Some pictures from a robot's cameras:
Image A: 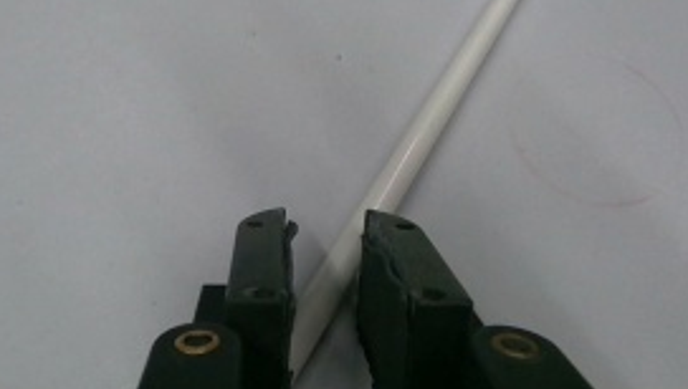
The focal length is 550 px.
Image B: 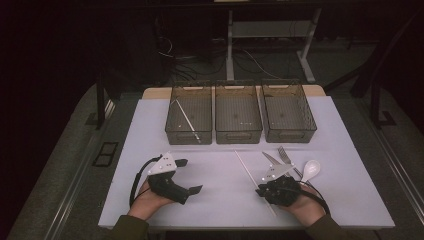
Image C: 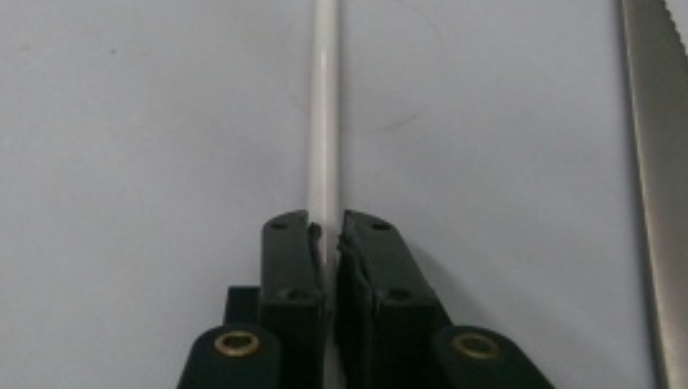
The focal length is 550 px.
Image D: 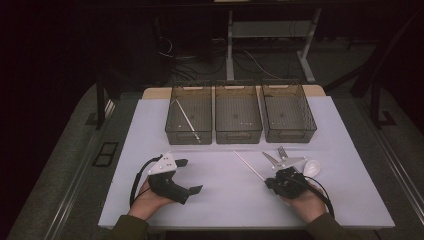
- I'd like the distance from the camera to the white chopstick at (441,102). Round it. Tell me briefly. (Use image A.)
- From where the picture was taken, the white chopstick at (441,102) is about 13cm away.
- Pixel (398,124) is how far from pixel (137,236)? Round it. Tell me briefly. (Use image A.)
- The actual distance between pixel (137,236) and pixel (398,124) is close to 6cm.
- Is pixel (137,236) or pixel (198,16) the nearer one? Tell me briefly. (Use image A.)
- From the camera's viewpoint, the closer of pixel (137,236) and pixel (198,16) is pixel (137,236).
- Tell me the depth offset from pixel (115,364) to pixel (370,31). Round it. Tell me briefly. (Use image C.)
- Measured from the camera, pixel (370,31) sits behind pixel (115,364) by 3cm.
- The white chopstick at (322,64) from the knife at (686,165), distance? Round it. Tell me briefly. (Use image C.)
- The real-world distance between the white chopstick at (322,64) and the knife at (686,165) is approximately 8cm.
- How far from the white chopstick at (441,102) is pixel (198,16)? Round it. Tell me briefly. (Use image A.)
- The real-world distance between pixel (198,16) and the white chopstick at (441,102) is approximately 6cm.
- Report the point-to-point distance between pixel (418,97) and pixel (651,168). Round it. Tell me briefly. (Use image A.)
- The Euclidean distance from pixel (418,97) to pixel (651,168) measures 5cm.
